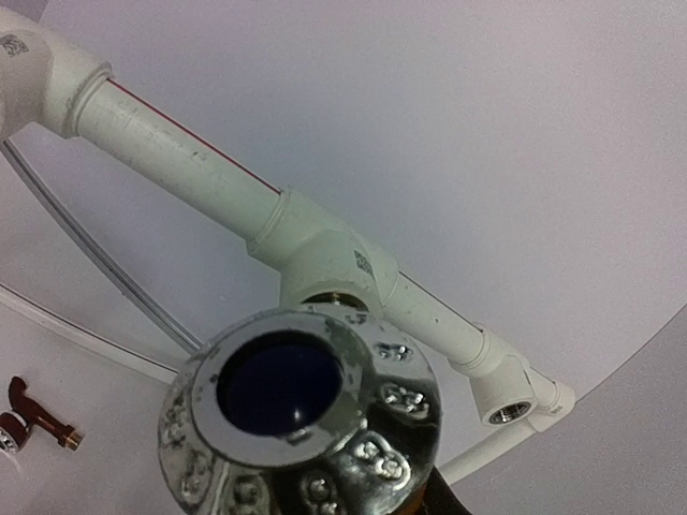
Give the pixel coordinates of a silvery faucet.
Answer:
[375,430]

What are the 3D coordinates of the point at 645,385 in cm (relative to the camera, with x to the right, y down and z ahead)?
(46.9, 19.3, 40.2)

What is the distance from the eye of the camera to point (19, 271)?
395 millimetres

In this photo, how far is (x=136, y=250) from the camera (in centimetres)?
55.2

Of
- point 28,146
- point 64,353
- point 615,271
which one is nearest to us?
point 64,353

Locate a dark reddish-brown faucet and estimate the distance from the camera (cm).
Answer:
(31,413), 28.2 cm

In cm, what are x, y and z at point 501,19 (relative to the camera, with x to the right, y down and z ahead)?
(19.7, -28.4, 34.7)

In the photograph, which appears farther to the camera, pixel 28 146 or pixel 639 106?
pixel 28 146

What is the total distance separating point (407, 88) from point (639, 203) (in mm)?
349

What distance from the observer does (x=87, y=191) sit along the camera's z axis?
21.02 inches

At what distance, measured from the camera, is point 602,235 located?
408 millimetres

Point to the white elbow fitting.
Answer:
(505, 397)

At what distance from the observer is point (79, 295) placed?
1.497ft

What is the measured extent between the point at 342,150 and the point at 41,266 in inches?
18.55

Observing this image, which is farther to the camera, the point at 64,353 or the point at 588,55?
the point at 64,353

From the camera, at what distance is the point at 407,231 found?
46.0 centimetres

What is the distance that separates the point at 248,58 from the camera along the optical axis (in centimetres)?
41.9

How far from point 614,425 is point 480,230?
0.374 metres

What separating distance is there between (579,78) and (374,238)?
0.339m

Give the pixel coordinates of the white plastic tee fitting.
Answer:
[322, 252]

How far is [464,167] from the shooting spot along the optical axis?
41.9 centimetres
